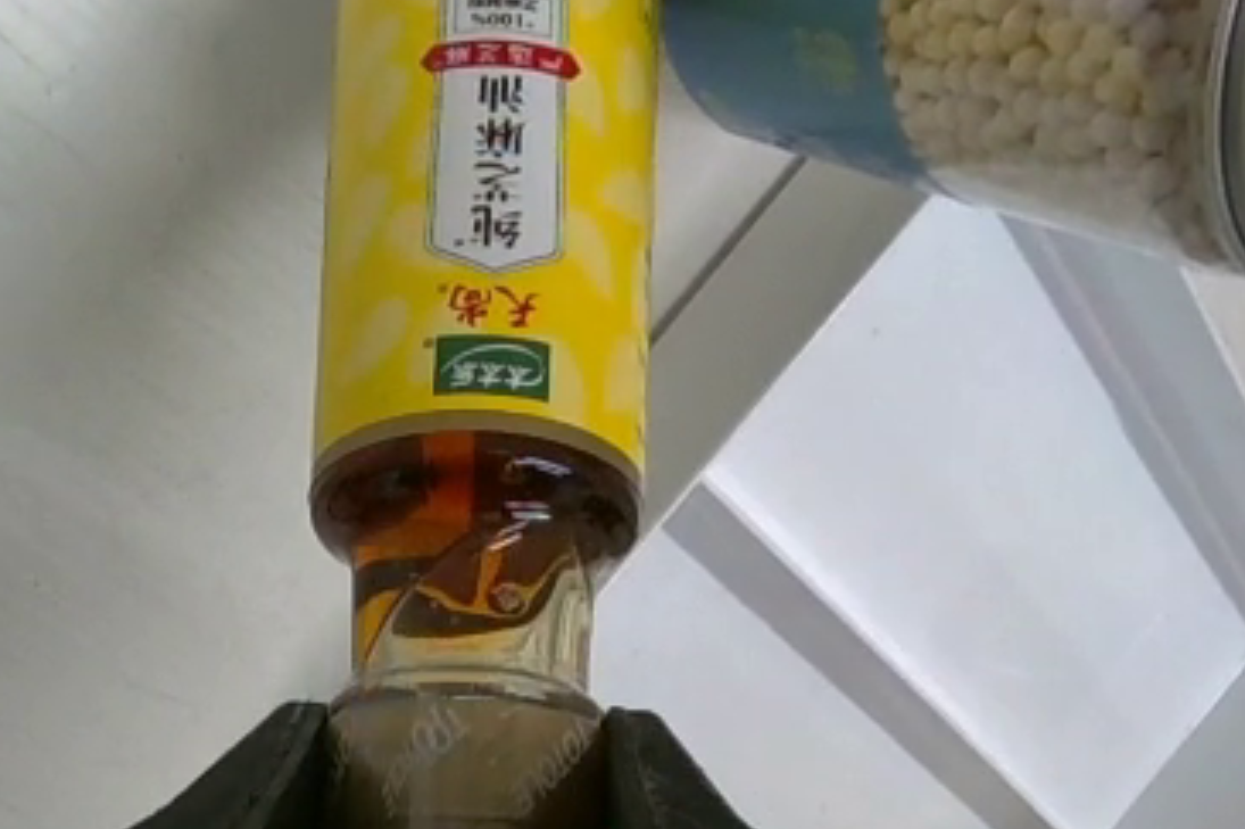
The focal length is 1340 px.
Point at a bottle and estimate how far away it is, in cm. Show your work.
Position in the image: (492, 127)
Edge pixels: (322, 357), (642, 374)
Size in the image = √((642 − 322)² + (374 − 357)²) = 320 px
Real size ≈ 3.6 cm
Distance = focal length × real size ÷ size in the image = 1340 × 3.6 ÷ 320 = 15.1 cm
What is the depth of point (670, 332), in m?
0.268
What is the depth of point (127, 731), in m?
0.256
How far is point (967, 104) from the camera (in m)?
0.138
